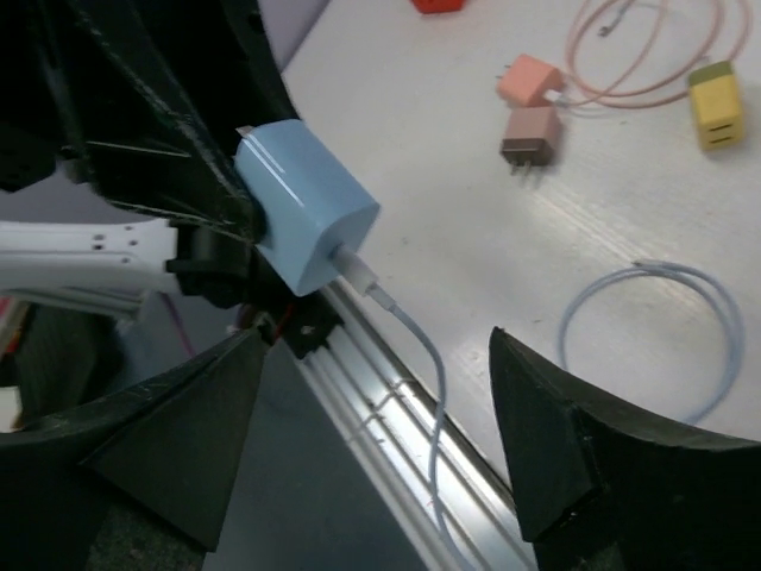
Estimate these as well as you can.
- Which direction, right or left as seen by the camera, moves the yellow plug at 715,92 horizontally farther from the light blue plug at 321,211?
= right
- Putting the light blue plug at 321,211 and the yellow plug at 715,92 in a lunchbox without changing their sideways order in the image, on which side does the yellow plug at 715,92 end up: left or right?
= right
